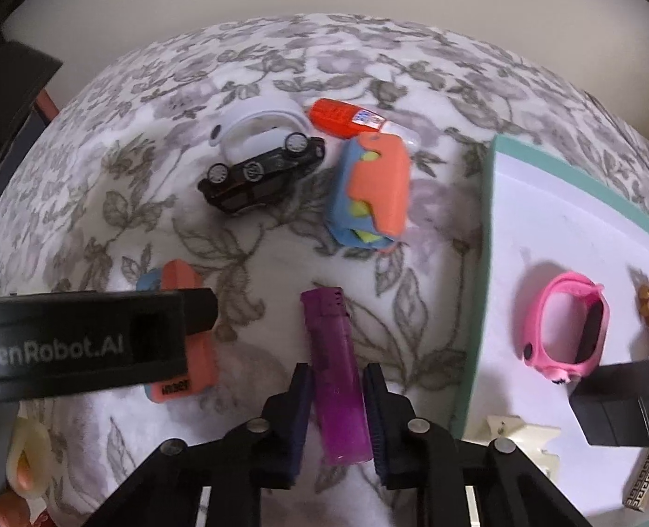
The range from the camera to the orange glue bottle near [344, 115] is 16.8 centimetres.
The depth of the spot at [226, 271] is 15.0 centimetres.
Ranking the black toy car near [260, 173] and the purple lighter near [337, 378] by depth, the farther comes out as the black toy car.
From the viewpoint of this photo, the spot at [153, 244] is 16.5 centimetres away.
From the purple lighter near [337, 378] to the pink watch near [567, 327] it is 13.0 centimetres.
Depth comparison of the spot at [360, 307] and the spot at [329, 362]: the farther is the spot at [360, 307].
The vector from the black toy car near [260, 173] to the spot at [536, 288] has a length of 16.0 centimetres.
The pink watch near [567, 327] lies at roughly 11.3 centimetres from the camera.
